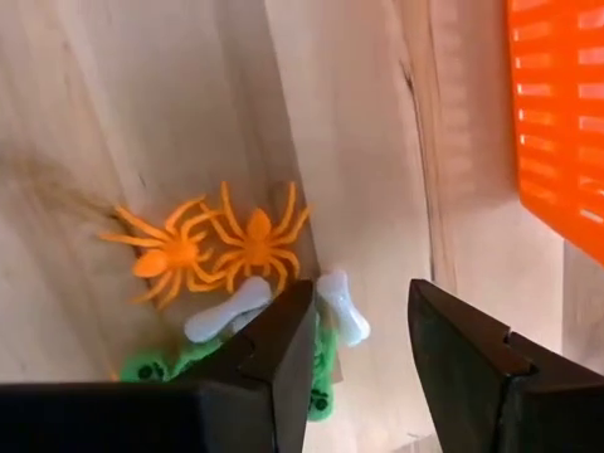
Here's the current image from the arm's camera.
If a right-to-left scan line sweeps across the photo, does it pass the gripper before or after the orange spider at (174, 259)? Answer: before
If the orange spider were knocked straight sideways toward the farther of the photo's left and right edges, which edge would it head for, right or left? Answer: right
